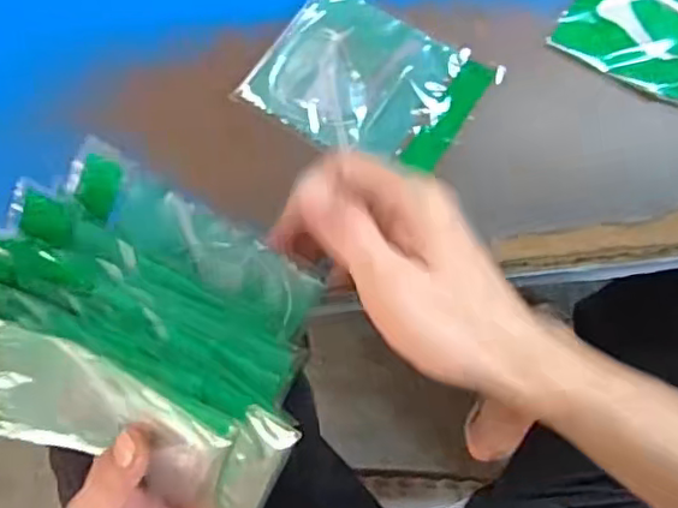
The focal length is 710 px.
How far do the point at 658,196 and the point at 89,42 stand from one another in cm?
50.6

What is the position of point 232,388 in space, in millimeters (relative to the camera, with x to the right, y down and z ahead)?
(-47, 60, 340)

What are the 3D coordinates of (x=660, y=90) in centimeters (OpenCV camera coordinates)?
(20.3, -10.3, 41.9)

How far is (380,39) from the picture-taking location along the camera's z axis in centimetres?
45.4

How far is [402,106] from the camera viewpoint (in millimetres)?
442

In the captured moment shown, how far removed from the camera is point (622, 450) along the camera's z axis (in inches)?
12.92

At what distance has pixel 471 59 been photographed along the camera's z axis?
44.4cm

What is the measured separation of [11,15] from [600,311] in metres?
0.611

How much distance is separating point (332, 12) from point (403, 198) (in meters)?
0.200

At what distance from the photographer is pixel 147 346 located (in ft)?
1.108

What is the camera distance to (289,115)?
442mm

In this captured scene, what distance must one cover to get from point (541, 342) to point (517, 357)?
16 mm

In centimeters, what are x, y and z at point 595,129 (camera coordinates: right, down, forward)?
(16.0, -7.8, 41.9)

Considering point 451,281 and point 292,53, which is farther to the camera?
point 292,53

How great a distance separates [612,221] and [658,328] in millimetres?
284

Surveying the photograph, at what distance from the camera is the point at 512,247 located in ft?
1.345

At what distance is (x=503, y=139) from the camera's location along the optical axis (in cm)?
43.0

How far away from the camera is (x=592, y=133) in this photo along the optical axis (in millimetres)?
419

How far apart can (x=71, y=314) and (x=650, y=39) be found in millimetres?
377
